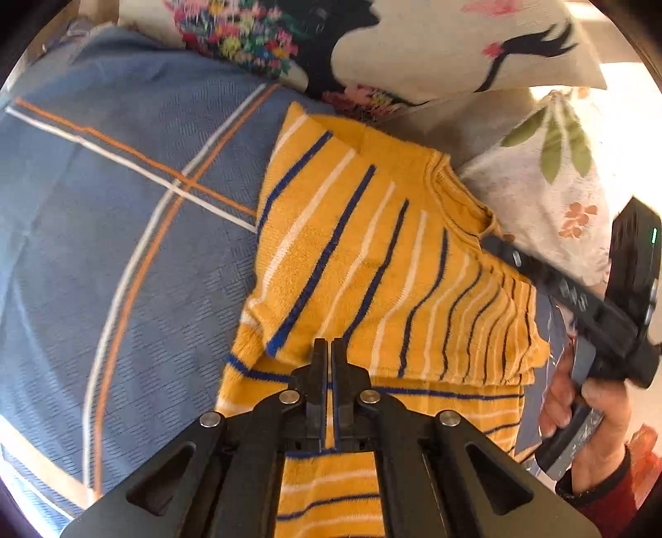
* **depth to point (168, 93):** 4.6 inches
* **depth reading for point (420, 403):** 6.3 inches
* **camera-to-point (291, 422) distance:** 2.8 inches
